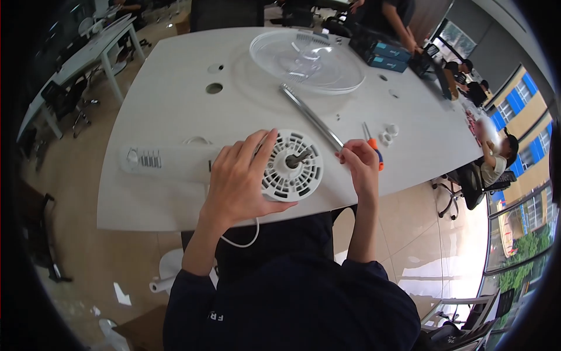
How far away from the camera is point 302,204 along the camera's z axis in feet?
1.417

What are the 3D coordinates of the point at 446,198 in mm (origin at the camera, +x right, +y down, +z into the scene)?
(1589, 362, 1269)

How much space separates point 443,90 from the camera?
790 mm

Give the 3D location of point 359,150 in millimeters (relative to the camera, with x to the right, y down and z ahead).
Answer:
(153, -26, 372)

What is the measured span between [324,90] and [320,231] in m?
0.462

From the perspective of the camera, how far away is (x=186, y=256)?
11.51 inches

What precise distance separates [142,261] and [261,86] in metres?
1.383

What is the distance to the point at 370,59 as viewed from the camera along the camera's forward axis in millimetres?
750

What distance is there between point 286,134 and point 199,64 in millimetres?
555

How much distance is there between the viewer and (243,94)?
0.519 metres

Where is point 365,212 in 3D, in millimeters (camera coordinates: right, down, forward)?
(176, 113, 375)

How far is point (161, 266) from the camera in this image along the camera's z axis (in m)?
0.706

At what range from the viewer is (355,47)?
2.544 ft

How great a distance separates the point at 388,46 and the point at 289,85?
65.0 cm

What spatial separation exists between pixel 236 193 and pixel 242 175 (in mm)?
26

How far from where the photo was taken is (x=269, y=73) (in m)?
0.583

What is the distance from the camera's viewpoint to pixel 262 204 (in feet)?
0.875
